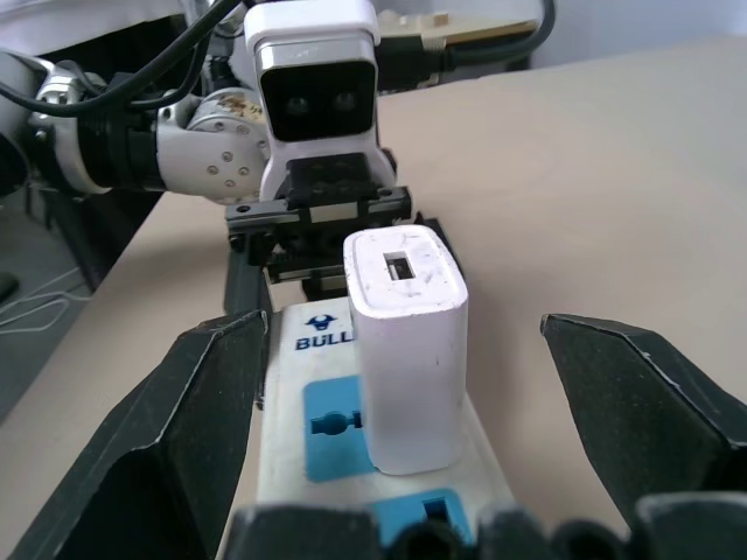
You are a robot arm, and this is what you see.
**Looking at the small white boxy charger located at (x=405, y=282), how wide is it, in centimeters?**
About 2.3 cm across.

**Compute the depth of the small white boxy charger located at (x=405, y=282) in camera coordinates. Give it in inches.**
That's 3.9 in.

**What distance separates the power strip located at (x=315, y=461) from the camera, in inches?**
Close to 4.5 in.

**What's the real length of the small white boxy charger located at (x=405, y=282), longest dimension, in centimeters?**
6.0 cm or so.

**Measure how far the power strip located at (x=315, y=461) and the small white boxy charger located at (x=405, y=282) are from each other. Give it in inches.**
Approximately 2.0 in.

